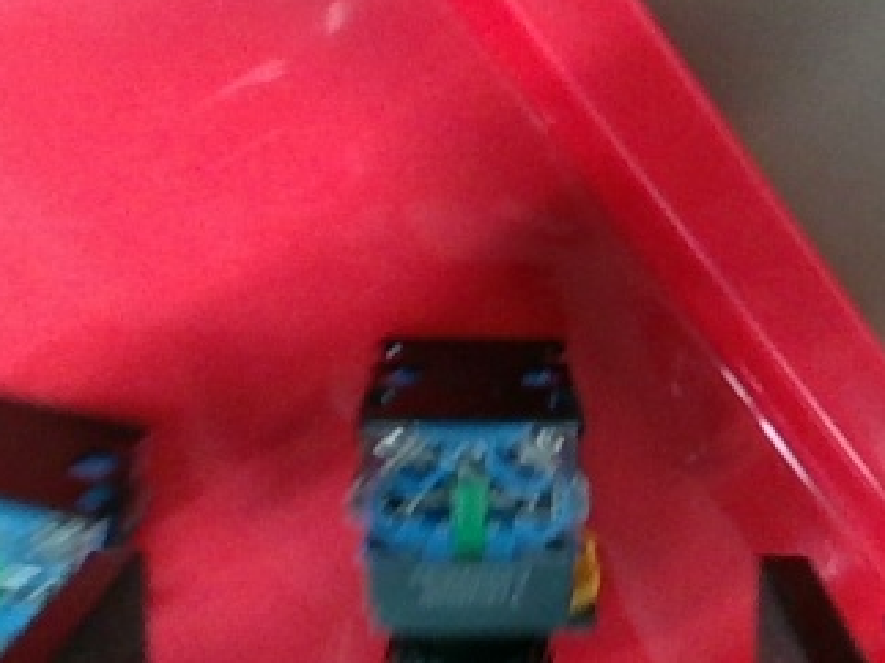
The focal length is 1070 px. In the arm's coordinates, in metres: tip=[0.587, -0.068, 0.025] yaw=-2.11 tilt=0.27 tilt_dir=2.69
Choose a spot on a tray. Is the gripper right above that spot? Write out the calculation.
Tray: pixel (50, 141)
Spot straight below the gripper: (454, 580)
Gap right in the image: about -0.062 m
Gap up in the image: about 0.064 m
Image right, in the arm's axes = (cos(yaw), sin(yaw)) = (cos(-2.11), sin(-2.11)) = (-0.513, -0.858)
Image up, in the arm's axes = (-sin(yaw), cos(yaw)) = (0.858, -0.513)
Move = gap right * image right + gap up * image up = -0.062 * (-0.513, -0.858) + 0.064 * (0.858, -0.513) = (0.087, 0.020) m
Target = tip + move = (0.587, -0.068) + (0.087, 0.020) = (0.674, -0.048) m
Distance to move = sqrt(0.087^2 + 0.020^2) = 0.089 m
Lined up (within 0.02 m)? 0.089 >= 0.02, so no
